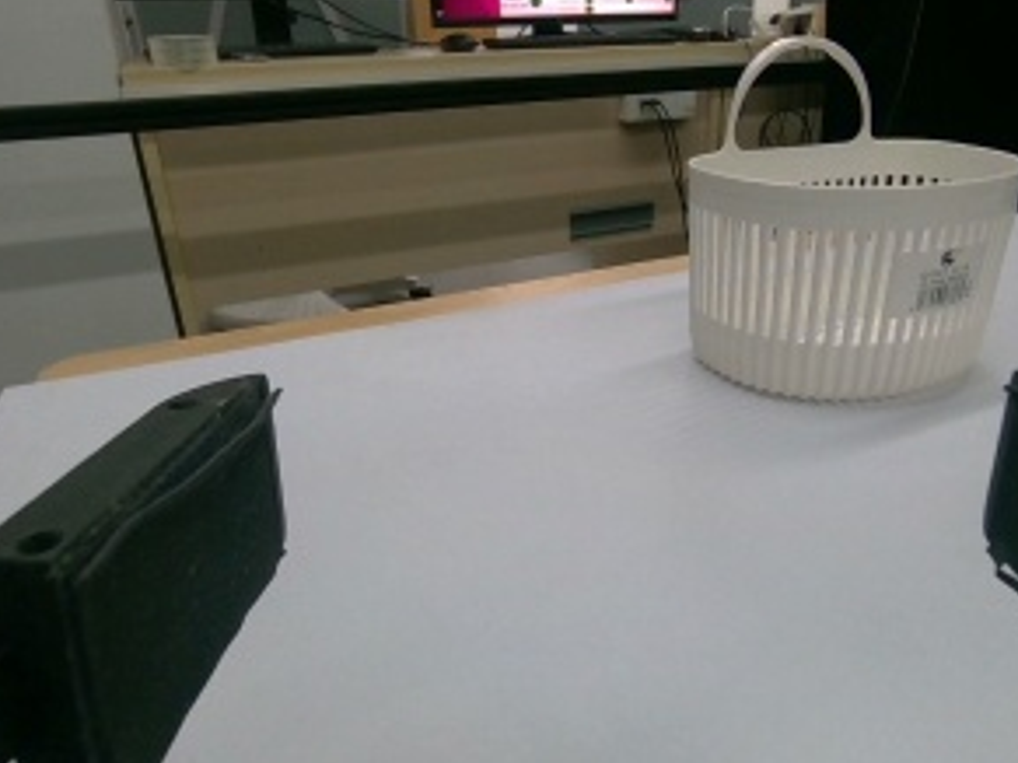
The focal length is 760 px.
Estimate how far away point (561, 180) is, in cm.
160.9
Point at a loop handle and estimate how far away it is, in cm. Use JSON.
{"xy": [781, 47], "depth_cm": 37.8}
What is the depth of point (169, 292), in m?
1.358
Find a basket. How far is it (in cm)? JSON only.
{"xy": [851, 232], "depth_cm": 31.3}
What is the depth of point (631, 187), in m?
1.682
